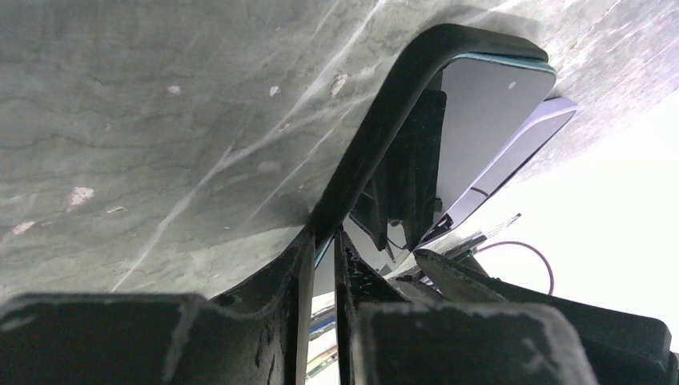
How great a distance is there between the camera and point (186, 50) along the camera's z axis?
6.3 cm

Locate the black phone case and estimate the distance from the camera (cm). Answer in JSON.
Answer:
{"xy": [376, 136], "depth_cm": 11.3}

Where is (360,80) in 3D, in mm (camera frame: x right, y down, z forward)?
(6, -32, 98)

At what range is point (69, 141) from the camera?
6.5 cm

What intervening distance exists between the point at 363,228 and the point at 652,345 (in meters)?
0.143

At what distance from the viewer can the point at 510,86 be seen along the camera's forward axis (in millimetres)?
122

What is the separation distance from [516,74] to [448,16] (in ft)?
0.120

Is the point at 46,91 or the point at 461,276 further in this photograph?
the point at 461,276

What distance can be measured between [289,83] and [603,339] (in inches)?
7.42

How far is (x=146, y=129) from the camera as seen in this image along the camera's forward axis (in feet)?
0.236

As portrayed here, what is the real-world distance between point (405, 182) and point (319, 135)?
0.050m

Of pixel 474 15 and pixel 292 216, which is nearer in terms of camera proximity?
pixel 474 15

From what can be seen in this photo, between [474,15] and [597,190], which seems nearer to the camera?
[474,15]

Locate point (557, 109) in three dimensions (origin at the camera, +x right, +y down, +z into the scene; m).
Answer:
(0.129, -0.050, 0.202)

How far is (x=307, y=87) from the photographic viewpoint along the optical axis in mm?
88

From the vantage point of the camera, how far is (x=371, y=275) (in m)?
0.093

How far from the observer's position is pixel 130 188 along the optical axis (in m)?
0.082

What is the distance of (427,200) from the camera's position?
0.166 meters
